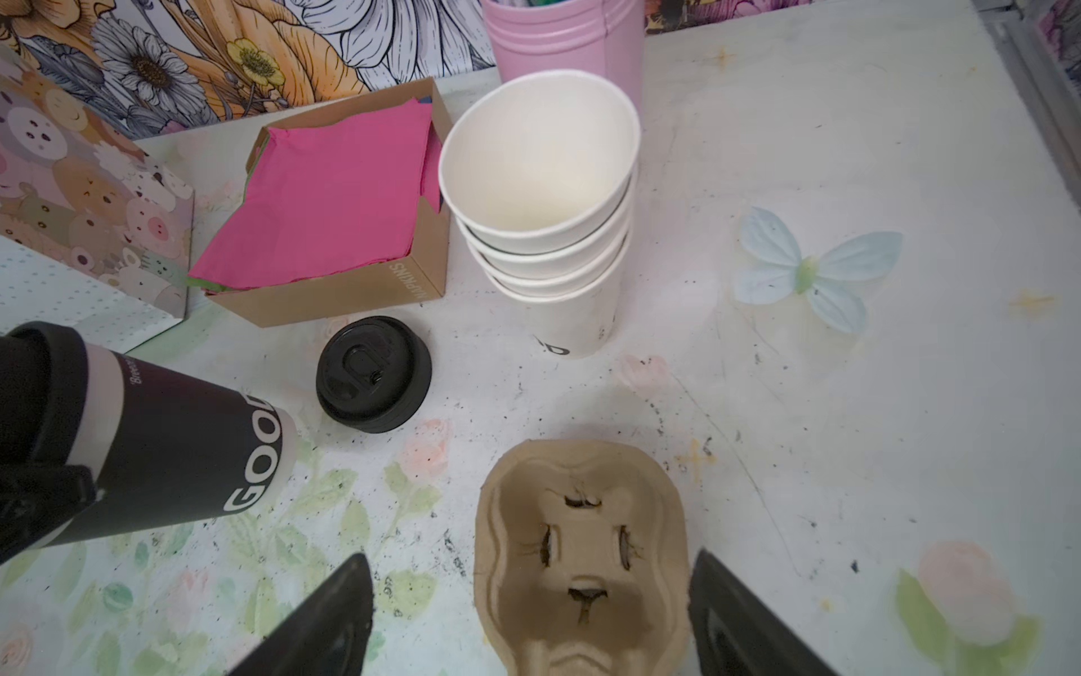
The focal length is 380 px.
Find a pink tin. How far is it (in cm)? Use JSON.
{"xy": [562, 41], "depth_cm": 22.1}
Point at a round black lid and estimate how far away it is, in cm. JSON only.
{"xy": [373, 375], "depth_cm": 29.8}
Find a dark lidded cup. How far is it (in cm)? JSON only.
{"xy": [175, 451], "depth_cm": 17.3}
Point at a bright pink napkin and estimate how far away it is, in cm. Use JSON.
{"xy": [334, 199], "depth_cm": 37.3}
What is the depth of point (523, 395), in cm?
29.9
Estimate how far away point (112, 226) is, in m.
0.379
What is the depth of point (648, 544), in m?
0.191
